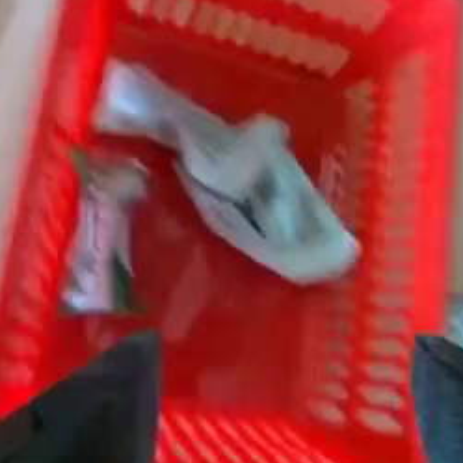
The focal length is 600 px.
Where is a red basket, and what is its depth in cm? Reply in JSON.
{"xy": [300, 30], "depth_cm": 20.1}
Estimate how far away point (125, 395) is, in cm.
8.1
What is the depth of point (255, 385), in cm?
20.1
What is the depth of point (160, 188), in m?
0.199
